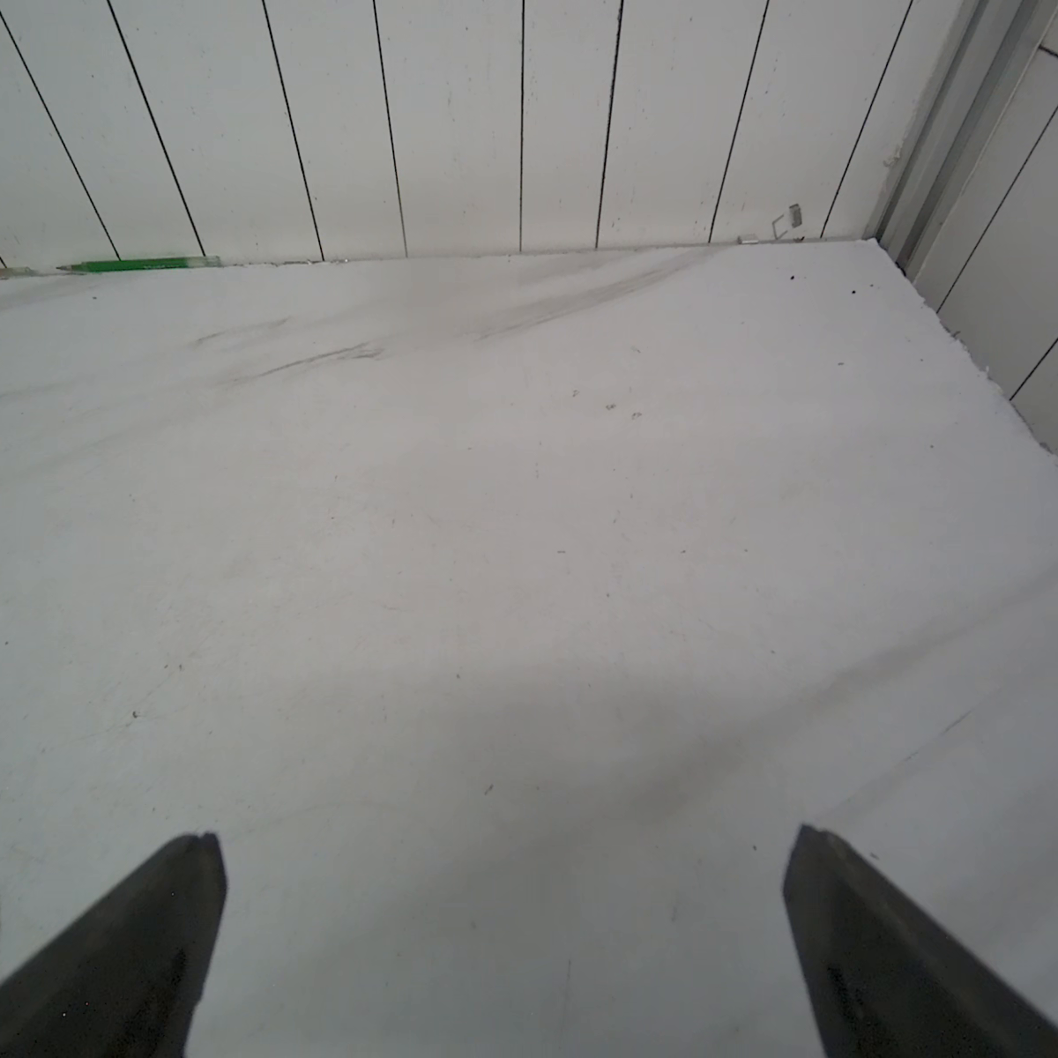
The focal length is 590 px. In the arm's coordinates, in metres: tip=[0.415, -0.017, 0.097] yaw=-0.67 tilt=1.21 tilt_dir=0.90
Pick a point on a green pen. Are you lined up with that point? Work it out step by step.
Green pen: pixel (140, 265)
Going straight down, the gripper lands at: (503, 961)
Offset right in the picture ≈ -0.239 m
Offset up in the picture ≈ 0.353 m
Picture right, in the arm's axes = (cos(yaw), sin(yaw)) = (cos(-0.67), sin(-0.67)) = (0.784, -0.621)
Picture up, in the arm's axes = (-sin(yaw), cos(yaw)) = (0.621, 0.784)
Move = offset right × picture right + offset up × picture up = -0.239 × (0.784, -0.621) + 0.353 × (0.621, 0.784) = (0.032, 0.425) m
Goal = tip + move = (0.415, -0.017) + (0.032, 0.425) = (0.447, 0.408) m
Length of the move = √(0.032² + 0.425²) = 0.426 m
Lined up (within 0.02 m)? 0.426 ≥ 0.02, so no
